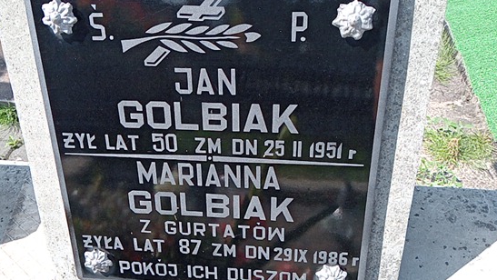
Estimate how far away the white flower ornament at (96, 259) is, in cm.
78.7
